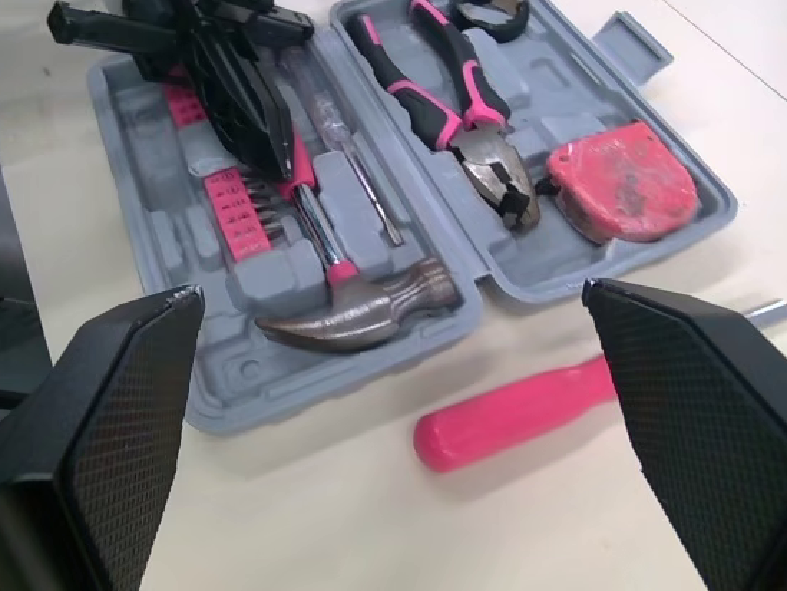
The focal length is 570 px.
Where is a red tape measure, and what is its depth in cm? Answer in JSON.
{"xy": [622, 184], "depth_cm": 24.6}
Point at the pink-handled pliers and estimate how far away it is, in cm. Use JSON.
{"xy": [483, 95], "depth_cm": 27.4}
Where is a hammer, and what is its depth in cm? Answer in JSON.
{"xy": [351, 309], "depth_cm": 21.4}
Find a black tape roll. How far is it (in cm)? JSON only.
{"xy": [495, 7], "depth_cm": 32.7}
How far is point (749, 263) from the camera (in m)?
0.255
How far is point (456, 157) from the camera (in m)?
0.264
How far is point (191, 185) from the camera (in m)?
0.251
